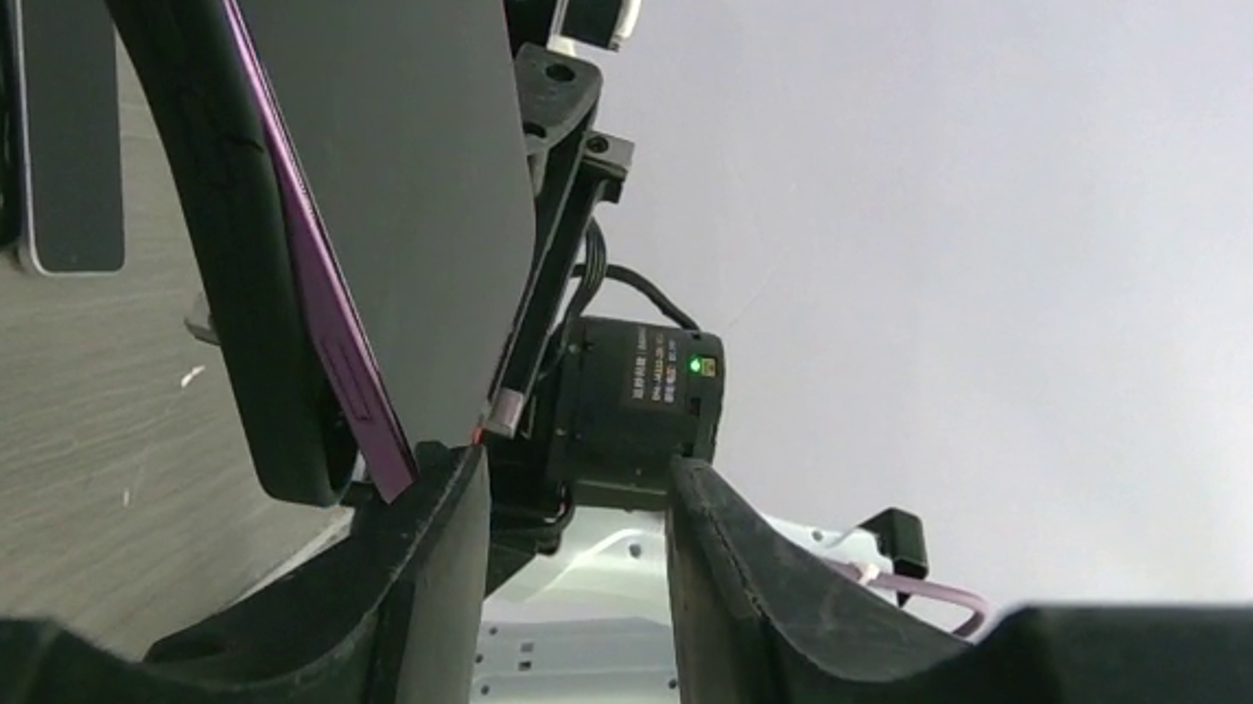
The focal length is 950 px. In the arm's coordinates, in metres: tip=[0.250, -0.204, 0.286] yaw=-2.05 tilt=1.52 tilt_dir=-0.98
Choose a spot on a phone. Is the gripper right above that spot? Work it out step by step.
Phone: pixel (68, 156)
Where the gripper would land: left of the image
Gap right in the image ≈ 0.228 m
Gap up in the image ≈ 0.157 m
Image right, in the arm's axes = (cos(yaw), sin(yaw)) = (cos(-2.05), sin(-2.05)) = (-0.461, -0.887)
Image up, in the arm's axes = (-sin(yaw), cos(yaw)) = (0.887, -0.461)
Move = gap right × image right + gap up × image up = 0.228 × (-0.461, -0.887) + 0.157 × (0.887, -0.461) = (0.034, -0.275) m
New position = tip + move = (0.250, -0.204) + (0.034, -0.275) = (0.284, -0.479) m
Length of the move = √(0.034² + (-0.275)²) = 0.277 m
Lined up (within 0.02 m)? 0.277 ≥ 0.02, so no
